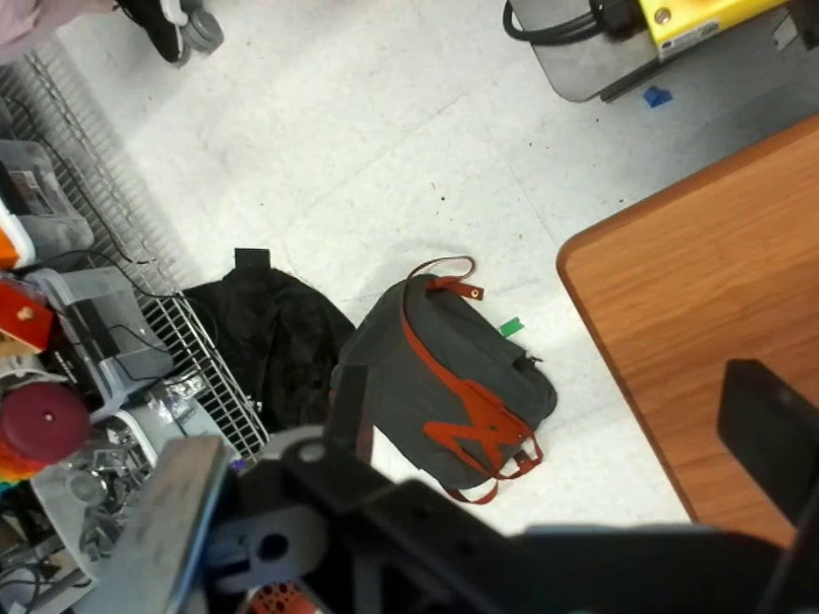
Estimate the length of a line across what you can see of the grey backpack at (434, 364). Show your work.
Physical span ≈ 44.6 cm
Edge pixels: (382, 295), (519, 476)
Apparent span = √((519 − 382)² + (476 − 295)²) = 227 px
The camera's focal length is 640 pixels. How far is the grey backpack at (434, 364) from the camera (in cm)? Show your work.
Distance from the camera = focal length × physical span ÷ apparent span = 640 × 44.6 ÷ 227 = 125.7 cm
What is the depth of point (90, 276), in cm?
121.1
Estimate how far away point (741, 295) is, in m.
0.357
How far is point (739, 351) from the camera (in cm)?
36.5
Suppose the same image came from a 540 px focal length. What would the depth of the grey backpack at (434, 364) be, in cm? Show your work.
Distance from the camera = focal length × physical span ÷ apparent span = 540 × 44.6 ÷ 227 = 106.1 cm
